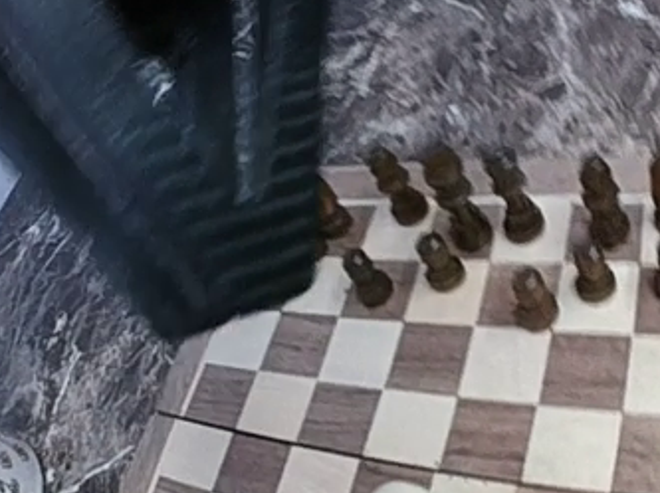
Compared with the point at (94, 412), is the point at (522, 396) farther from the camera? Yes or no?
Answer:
No.
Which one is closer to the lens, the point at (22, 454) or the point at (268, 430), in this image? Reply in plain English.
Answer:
The point at (268, 430), it seems.
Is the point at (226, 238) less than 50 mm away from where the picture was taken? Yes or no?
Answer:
No.
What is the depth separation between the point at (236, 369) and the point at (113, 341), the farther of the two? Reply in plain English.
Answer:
The point at (113, 341) is farther by 88 mm.
